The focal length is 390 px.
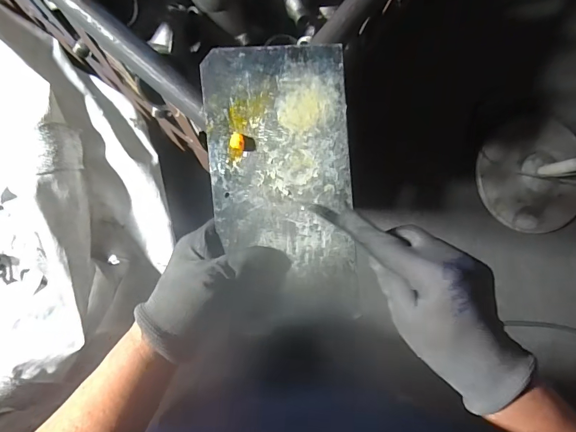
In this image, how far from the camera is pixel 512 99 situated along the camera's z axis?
1202mm

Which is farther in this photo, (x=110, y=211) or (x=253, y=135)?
(x=110, y=211)

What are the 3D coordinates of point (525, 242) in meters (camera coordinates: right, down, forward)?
(0.750, 0.083, 1.227)

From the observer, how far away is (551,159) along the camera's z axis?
1182mm

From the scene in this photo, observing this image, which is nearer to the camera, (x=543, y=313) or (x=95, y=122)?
(x=95, y=122)

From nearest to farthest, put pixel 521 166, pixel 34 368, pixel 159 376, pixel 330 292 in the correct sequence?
pixel 159 376, pixel 330 292, pixel 34 368, pixel 521 166

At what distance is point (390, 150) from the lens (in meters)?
1.162

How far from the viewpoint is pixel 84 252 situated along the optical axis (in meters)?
0.801

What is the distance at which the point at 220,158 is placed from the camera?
0.321m

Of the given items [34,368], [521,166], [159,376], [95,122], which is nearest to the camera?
[159,376]

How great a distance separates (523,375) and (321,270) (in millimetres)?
162

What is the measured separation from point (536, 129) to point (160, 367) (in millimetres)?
1286

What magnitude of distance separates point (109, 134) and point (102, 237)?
251 millimetres

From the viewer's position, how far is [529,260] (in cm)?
123.7

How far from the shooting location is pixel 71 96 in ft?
2.554

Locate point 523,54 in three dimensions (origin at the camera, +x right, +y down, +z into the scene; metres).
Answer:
(0.725, -0.498, 1.197)

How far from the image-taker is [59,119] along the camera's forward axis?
0.757 m

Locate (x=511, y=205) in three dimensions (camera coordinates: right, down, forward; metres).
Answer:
(0.693, -0.033, 1.205)

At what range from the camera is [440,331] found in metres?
0.255

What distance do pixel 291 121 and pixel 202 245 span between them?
12.8cm

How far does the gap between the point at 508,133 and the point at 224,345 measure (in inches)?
48.01

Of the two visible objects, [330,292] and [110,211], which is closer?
[330,292]

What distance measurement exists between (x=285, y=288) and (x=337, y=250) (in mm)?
57
